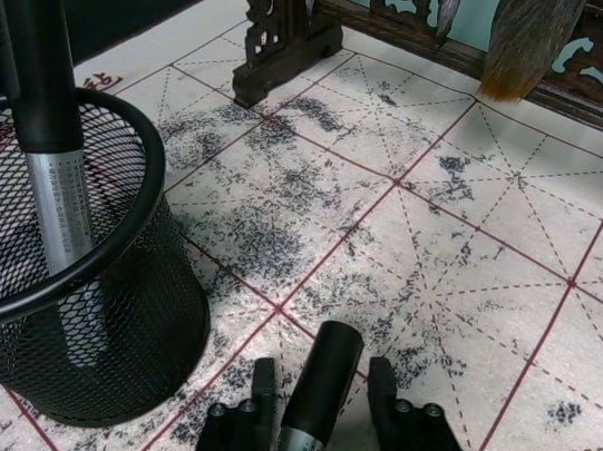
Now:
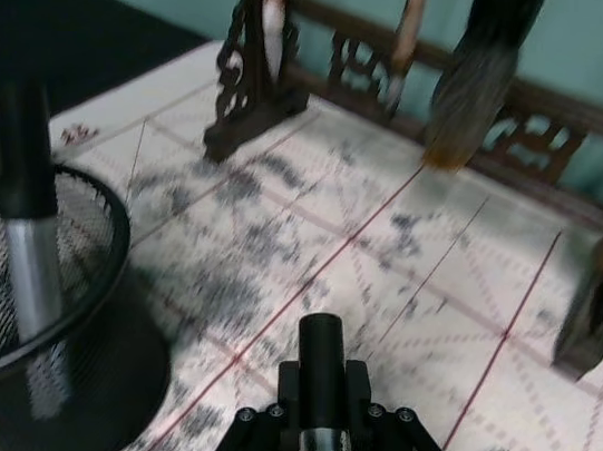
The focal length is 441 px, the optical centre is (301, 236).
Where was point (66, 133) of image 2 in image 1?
[88, 81]
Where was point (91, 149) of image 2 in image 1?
hidden
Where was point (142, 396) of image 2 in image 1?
[181, 346]
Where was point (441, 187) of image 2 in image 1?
[495, 124]
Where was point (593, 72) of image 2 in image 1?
out of view
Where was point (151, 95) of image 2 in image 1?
[174, 39]
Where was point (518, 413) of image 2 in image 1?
[590, 365]
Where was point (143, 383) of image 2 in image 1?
[182, 332]
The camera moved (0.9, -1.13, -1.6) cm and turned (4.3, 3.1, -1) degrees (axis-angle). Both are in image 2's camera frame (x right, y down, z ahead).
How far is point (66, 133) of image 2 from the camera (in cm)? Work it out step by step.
In image 1: (88, 81)
Lens distortion: small
With the camera's turn undone = (88, 81) rotated by (-4.3, -3.1, 1) degrees = (66, 110)
Parallax in y = 110 - 133 = -23 px
Pixels from centre = 110 - 236 = -126 px
Depth = (focal length * move down - pixels from centre * move ahead) / parallax = (441 * (-1.13) - (-126) * (-1.6)) / (-23) = (-498.33 - 201.6) / (-23) = -699.93 / (-23) = 30.4 cm
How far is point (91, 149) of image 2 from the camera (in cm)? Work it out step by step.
In image 1: hidden, so can't triangulate
Depth ≈ 28.7 cm
